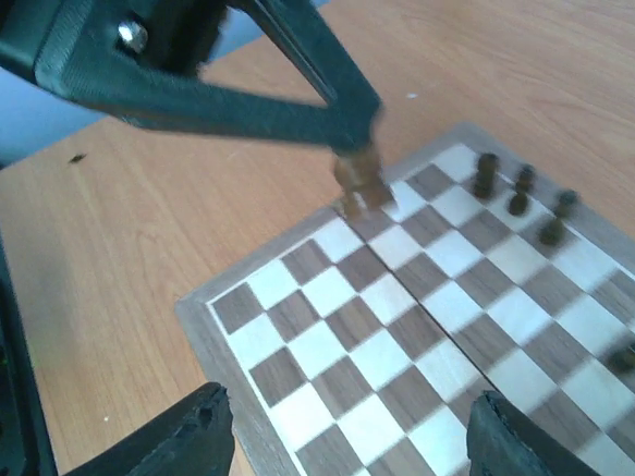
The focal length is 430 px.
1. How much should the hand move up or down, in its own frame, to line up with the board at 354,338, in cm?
10 down
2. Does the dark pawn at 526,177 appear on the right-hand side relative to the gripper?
yes
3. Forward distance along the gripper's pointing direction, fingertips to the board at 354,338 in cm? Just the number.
16
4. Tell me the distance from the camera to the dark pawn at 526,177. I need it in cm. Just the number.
28
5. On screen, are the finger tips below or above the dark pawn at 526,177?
below
